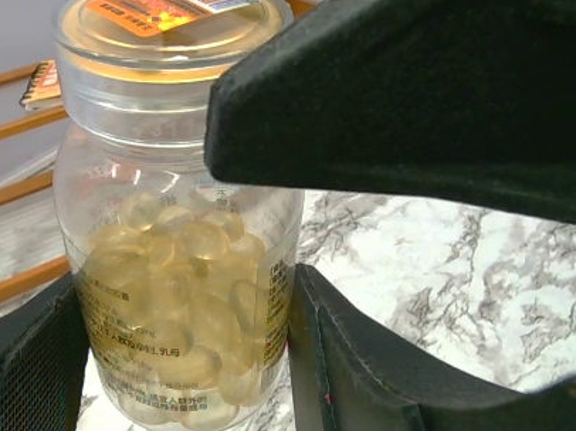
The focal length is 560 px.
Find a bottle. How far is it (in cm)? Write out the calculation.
Location: (182, 257)
Opposite edges: (57, 205), (301, 205)
Span in the image = 301 - 57 = 244 px
True span ~ 4.6 cm
Depth = focal length * true span / span in the image = 560 * 4.6 / 244 = 10.6 cm
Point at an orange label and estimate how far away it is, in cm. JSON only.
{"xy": [148, 10], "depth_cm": 8.6}
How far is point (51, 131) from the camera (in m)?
0.76
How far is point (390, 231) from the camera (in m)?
0.57
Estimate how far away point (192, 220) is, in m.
0.09
